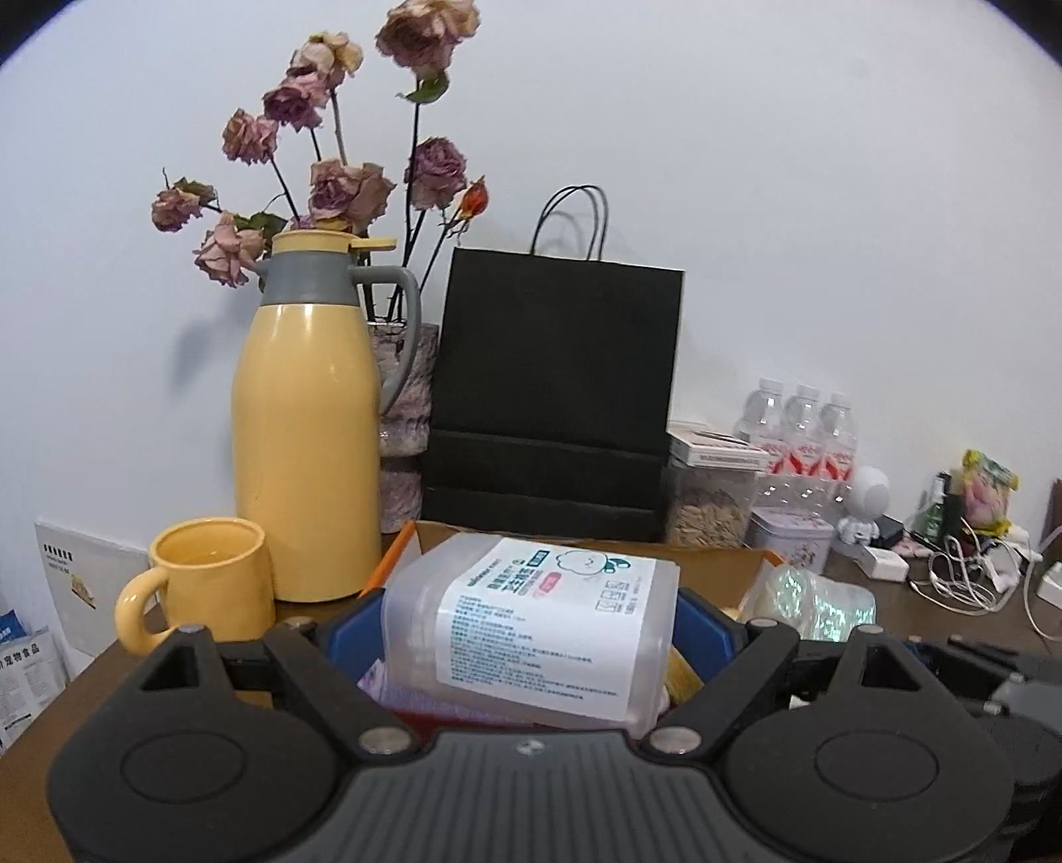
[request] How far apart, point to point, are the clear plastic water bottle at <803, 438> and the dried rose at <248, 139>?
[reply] ~77.1 cm
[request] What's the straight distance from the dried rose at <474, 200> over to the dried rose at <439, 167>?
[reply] ~6.9 cm
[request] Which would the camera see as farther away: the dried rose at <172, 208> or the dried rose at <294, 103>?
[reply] the dried rose at <172, 208>
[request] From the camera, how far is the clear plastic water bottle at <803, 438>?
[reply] ~60.3 cm
